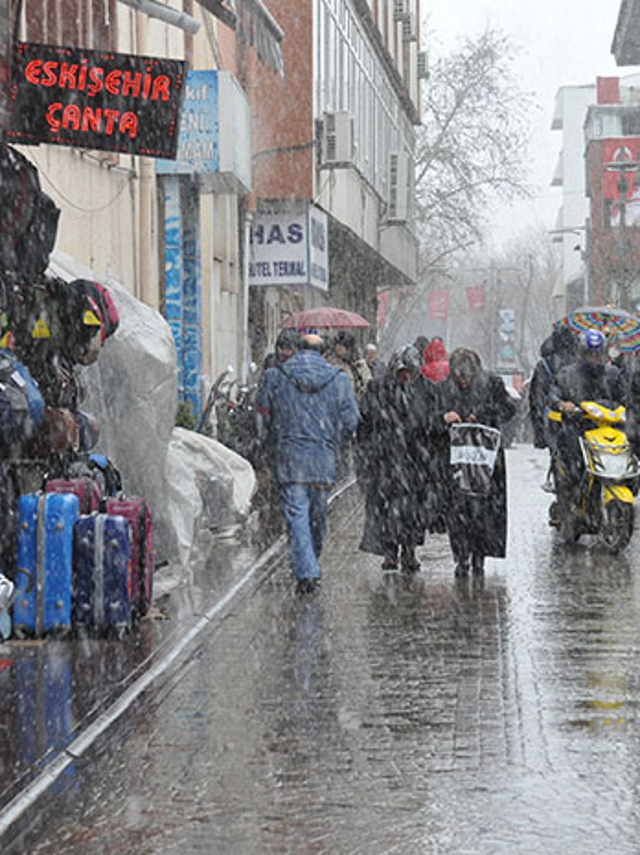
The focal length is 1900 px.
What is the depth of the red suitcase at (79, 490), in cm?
1095.3
